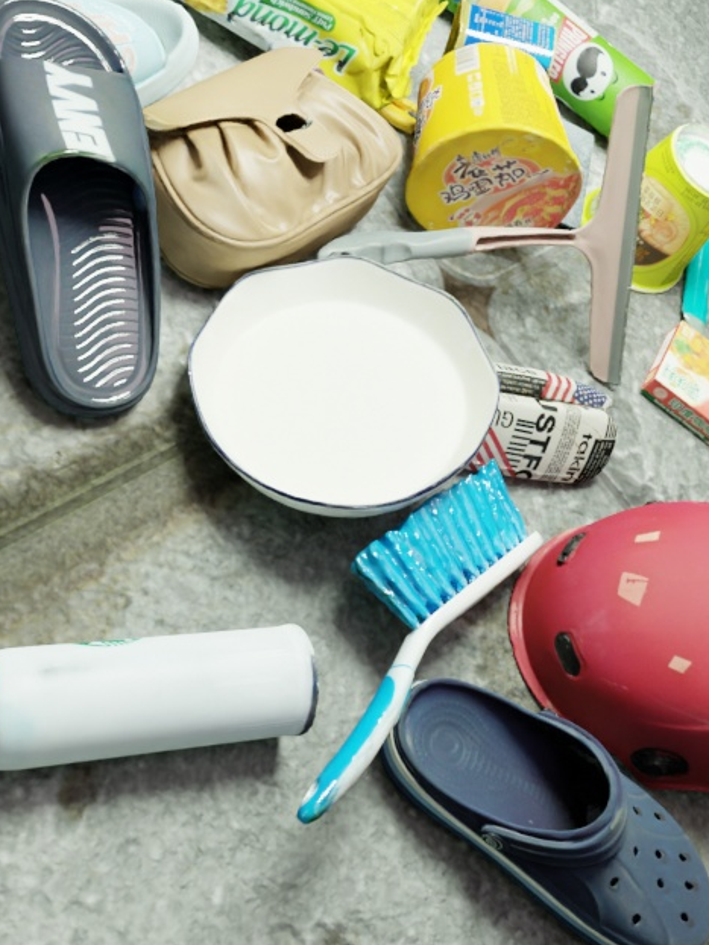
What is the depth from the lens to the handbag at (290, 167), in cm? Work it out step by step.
Opposite edges: (158, 239), (400, 133)
Real size across the view ≈ 18.9 cm
Size in pixels = √((400 - 158)² + (239 - 133)²) = 264 px
Focal length ≈ 1390 px
Depth = focal length × real size / size in pixels = 1390 × 18.9 / 264 = 99.5 cm
